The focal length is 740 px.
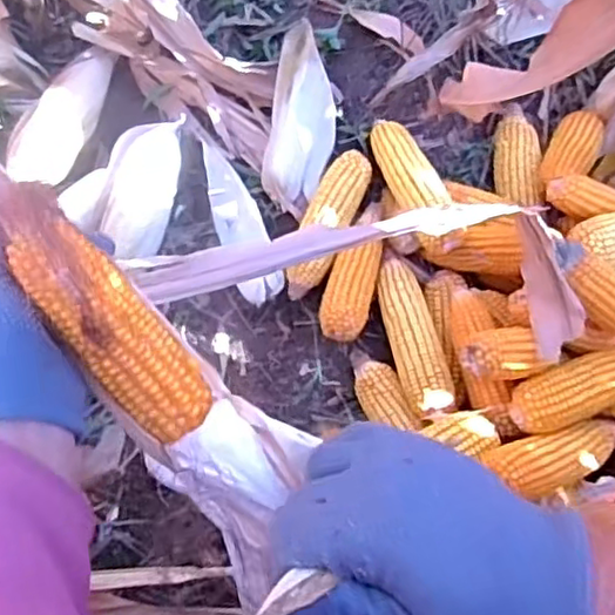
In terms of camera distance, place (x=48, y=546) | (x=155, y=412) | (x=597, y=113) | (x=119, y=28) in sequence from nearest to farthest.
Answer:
(x=48, y=546) → (x=155, y=412) → (x=119, y=28) → (x=597, y=113)

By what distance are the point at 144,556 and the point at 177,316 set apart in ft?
0.821

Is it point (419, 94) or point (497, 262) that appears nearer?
point (497, 262)

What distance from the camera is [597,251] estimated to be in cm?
72.3

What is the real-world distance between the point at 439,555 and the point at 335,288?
1.636 feet

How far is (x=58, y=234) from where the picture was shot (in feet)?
1.103

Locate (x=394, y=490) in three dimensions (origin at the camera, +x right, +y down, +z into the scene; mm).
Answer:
(34, 71, 315)

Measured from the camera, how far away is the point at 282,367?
32.19 inches

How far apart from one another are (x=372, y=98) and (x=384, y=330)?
0.931ft

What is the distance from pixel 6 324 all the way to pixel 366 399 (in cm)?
48.5

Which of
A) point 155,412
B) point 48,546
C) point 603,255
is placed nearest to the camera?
point 48,546

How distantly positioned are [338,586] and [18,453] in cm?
14.4

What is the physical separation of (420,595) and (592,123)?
2.377ft

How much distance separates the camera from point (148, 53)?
895 mm

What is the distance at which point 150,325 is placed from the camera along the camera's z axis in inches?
14.32

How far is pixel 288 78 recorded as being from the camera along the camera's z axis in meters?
0.826

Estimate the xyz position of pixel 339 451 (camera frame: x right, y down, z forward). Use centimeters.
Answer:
(1.4, 6.4, 35.1)

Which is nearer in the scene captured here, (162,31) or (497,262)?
(497,262)

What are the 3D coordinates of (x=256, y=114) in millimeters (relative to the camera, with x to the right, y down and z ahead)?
(-62, -233, 873)

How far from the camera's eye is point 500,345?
689 mm

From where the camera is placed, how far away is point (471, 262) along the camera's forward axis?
2.530 ft

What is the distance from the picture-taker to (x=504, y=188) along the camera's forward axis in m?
0.864
